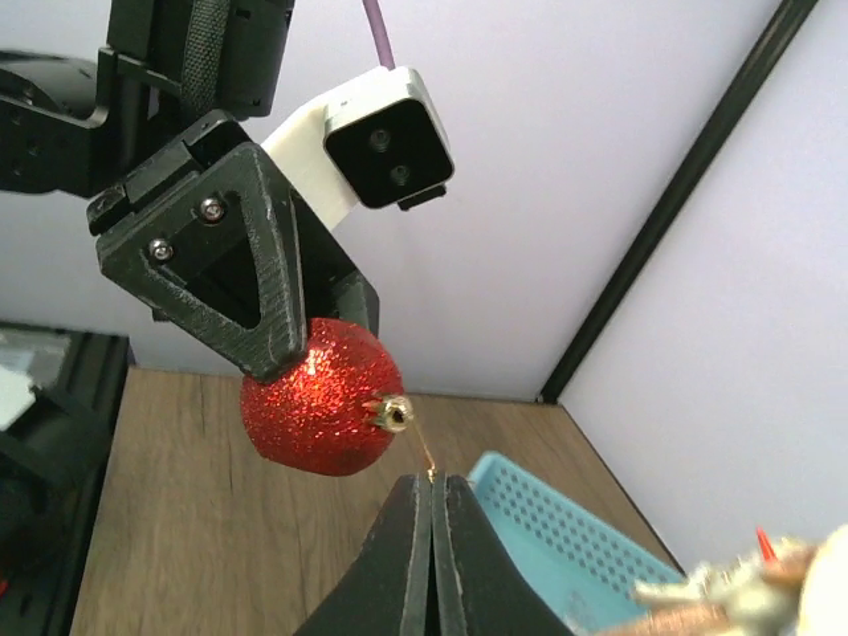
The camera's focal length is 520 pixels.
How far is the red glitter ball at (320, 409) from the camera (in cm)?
15.0
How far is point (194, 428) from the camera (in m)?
0.598
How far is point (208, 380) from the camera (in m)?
0.671
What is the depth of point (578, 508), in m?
0.603
